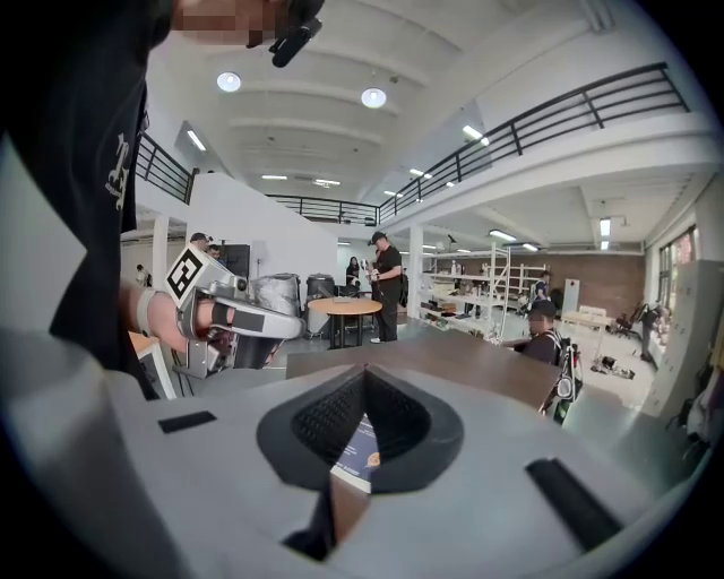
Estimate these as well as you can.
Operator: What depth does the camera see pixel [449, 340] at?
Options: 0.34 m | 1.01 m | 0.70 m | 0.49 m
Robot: 1.01 m
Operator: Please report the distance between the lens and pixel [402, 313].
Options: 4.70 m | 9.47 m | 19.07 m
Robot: 4.70 m
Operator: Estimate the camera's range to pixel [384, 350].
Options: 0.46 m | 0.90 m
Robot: 0.90 m
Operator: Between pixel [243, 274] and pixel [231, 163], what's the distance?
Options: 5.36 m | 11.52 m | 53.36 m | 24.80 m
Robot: 5.36 m
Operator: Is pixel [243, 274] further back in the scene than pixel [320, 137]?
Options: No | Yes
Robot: No
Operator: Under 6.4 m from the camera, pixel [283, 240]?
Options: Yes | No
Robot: Yes
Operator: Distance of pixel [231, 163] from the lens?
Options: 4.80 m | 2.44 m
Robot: 4.80 m
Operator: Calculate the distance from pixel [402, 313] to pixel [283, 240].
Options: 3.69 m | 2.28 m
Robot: 3.69 m
